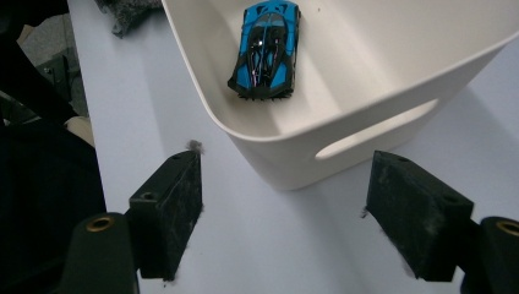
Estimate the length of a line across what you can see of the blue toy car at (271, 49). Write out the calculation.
Real size ≈ 6.4 cm
Edge pixels: (240, 47), (296, 52)
Apparent size = sqrt((296 - 240)^2 + (52 - 47)^2) = 56 px
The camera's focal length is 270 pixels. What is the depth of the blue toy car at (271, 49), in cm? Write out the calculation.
Depth = focal length * real size / apparent size = 270 * 6.4 / 56 = 30.9 cm
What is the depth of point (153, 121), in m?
0.321
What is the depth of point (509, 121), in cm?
25.1
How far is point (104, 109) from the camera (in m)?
0.341
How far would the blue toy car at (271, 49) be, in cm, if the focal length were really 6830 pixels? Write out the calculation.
Depth = focal length * real size / apparent size = 6830 * 6.4 / 56 = 780.6 cm
